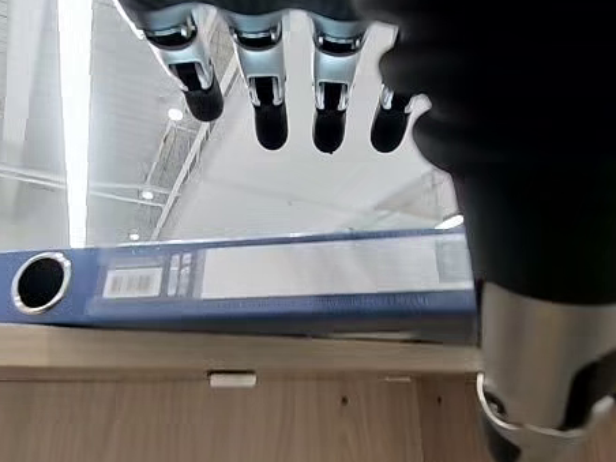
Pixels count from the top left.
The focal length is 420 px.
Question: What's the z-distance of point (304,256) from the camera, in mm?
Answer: 189 mm

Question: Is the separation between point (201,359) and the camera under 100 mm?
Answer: no

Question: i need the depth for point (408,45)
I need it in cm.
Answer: 6.3 cm

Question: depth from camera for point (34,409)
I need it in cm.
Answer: 35.9 cm

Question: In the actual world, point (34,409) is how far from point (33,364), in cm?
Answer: 22.0 cm

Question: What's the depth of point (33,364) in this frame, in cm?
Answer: 19.2 cm

